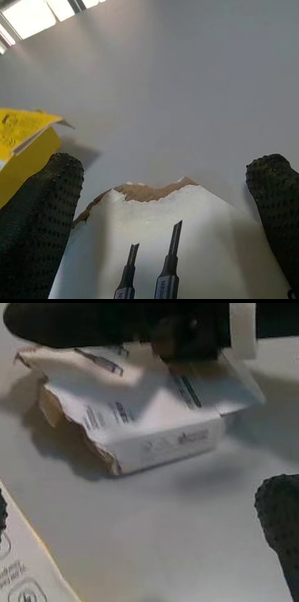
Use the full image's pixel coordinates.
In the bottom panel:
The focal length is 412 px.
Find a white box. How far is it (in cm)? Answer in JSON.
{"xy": [161, 419], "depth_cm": 20.4}
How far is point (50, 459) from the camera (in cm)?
21.6
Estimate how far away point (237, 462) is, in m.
0.208
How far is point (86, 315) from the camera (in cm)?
19.2
